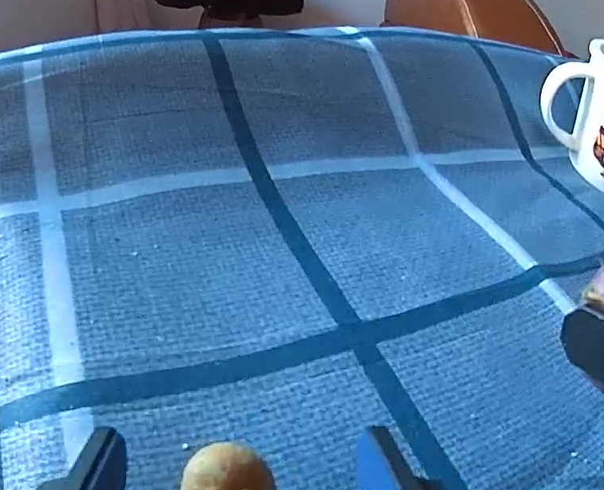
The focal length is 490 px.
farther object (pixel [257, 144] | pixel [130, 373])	pixel [257, 144]
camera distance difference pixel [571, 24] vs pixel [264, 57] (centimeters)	174
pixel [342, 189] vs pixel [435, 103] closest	pixel [342, 189]
